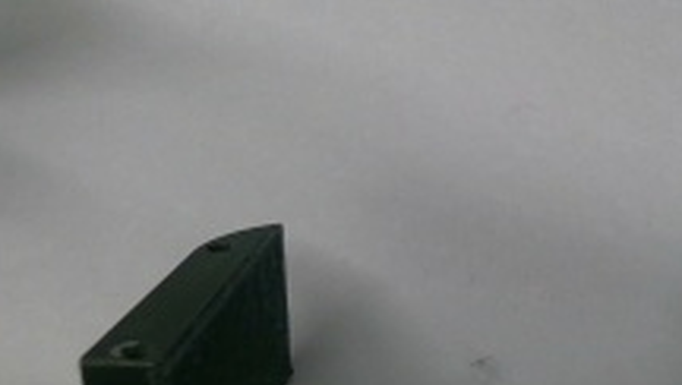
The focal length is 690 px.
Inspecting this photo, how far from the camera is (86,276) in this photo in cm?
11.9

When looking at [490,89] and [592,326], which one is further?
[490,89]

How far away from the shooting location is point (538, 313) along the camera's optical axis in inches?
4.04

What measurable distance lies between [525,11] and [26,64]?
0.099 meters

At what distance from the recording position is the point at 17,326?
0.381ft

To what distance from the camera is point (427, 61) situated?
13.3 cm

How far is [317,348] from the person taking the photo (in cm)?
10.6

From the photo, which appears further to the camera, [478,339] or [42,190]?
[42,190]

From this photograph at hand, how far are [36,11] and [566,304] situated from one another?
123mm

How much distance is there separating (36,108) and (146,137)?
23mm

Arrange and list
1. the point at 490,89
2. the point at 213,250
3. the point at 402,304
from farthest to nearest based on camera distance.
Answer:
the point at 490,89
the point at 402,304
the point at 213,250

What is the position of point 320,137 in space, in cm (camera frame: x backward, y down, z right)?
(-12.7, -1.0, -0.3)

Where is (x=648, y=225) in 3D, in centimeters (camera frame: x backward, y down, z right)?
(-10.7, 0.5, 5.1)

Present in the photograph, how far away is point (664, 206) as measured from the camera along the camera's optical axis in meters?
0.109

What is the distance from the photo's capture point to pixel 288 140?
12.8cm

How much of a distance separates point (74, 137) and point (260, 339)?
2.81 inches

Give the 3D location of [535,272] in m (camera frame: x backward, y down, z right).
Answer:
(-0.106, 0.013, 0.031)

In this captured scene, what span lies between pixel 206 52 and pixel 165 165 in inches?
1.07

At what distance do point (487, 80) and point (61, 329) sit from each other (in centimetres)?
8.4

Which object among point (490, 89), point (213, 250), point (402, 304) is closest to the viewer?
point (213, 250)

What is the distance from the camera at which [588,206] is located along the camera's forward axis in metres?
0.111

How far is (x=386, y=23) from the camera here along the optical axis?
14.0 centimetres

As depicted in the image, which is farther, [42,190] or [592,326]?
[42,190]
